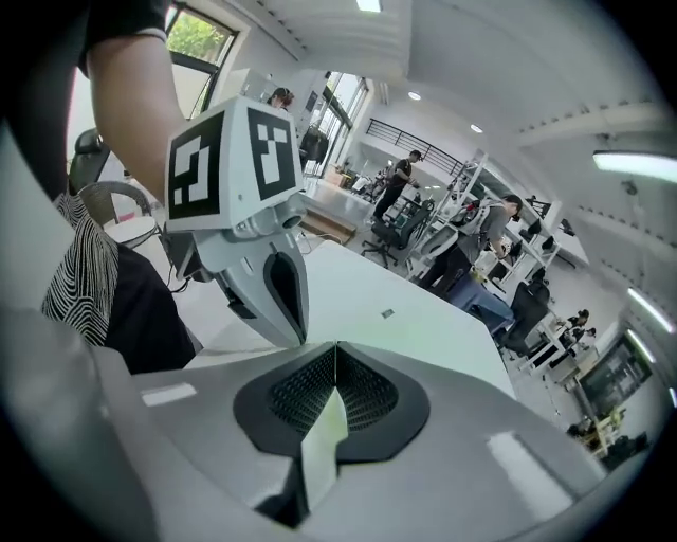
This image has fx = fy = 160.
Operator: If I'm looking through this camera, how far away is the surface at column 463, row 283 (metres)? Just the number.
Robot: 1.503
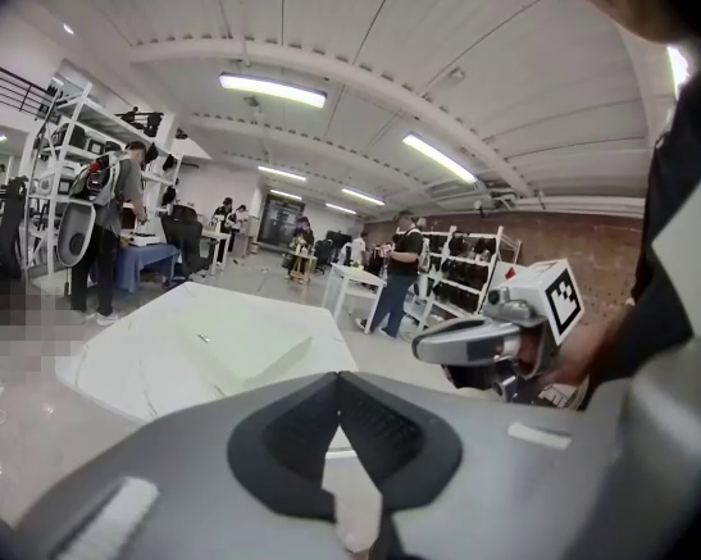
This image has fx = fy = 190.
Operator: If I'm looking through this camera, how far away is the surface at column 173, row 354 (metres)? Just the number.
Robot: 0.324
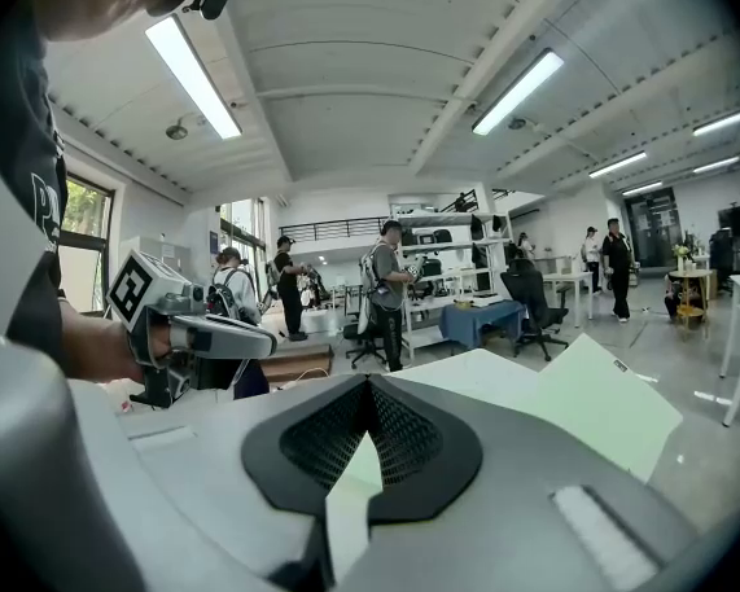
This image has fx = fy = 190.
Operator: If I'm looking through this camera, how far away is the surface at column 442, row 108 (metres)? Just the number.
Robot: 1.546
